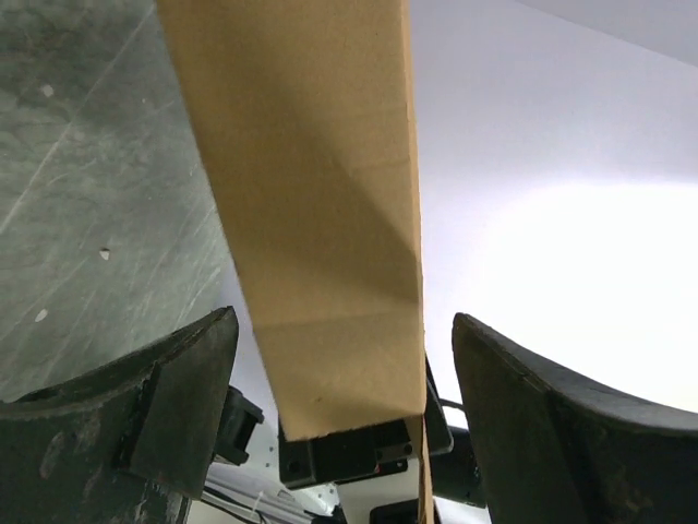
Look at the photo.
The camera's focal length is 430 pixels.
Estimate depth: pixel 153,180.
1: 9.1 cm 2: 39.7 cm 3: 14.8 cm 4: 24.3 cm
2
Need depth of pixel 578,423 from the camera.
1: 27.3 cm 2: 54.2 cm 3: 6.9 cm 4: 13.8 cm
3
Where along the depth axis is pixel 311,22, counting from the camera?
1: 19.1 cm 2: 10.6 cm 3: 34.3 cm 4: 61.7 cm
2
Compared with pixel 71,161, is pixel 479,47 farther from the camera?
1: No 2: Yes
2
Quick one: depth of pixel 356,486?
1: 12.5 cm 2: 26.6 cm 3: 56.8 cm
2
